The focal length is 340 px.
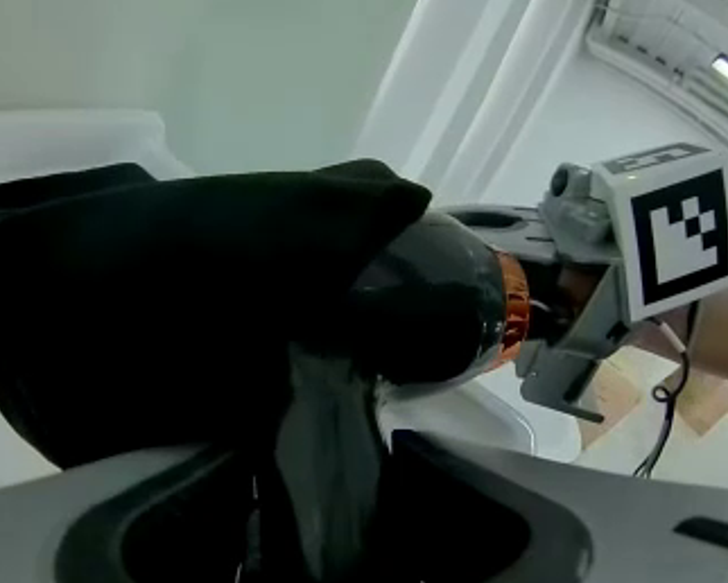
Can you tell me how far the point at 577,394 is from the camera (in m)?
0.198

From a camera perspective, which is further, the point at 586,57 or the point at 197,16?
the point at 586,57

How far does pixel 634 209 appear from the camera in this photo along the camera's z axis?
0.424 feet

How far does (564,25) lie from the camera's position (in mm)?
1612

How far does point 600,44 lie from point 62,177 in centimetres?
434.2

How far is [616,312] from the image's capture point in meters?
0.148

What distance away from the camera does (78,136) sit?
9.81 inches

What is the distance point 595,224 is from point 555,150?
3.179m

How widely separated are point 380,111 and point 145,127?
862 millimetres

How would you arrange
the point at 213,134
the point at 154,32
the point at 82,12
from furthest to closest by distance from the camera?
the point at 213,134 → the point at 154,32 → the point at 82,12

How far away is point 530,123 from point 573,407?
2663 millimetres

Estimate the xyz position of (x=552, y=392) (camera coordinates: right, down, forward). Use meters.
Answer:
(0.117, 0.063, 0.200)

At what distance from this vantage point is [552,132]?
2.640 m

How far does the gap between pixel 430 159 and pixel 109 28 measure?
3.435 ft

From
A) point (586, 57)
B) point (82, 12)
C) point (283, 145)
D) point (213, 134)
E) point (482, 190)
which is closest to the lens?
point (82, 12)

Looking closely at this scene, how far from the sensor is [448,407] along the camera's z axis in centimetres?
24.5

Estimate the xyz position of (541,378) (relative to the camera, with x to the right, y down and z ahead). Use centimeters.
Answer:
(10.8, 5.3, 19.7)

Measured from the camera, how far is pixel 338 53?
0.709 meters

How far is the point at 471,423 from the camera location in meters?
0.241

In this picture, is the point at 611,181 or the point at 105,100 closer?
the point at 611,181

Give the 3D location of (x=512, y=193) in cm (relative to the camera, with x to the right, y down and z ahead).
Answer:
(113.2, -72.7, 245.6)

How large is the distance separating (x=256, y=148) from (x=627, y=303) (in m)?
0.741

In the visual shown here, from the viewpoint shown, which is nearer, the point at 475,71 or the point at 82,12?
the point at 82,12
